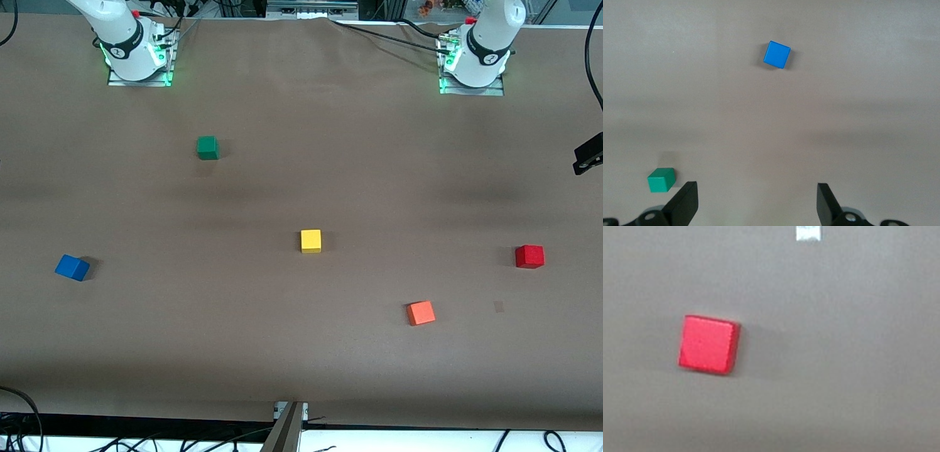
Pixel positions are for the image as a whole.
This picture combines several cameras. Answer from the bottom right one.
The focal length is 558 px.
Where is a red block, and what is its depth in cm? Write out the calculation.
Location: (709, 344)
Opposite edges: (681, 340), (737, 349)
Apparent size = √((737 - 681)² + (349 - 340)²) = 57 px
Actual size ≈ 5.5 cm
Depth = focal length × actual size / apparent size = 558 × 5.5 / 57 = 53.8 cm
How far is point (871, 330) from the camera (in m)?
0.566
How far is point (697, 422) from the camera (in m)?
0.582
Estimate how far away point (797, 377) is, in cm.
57.4
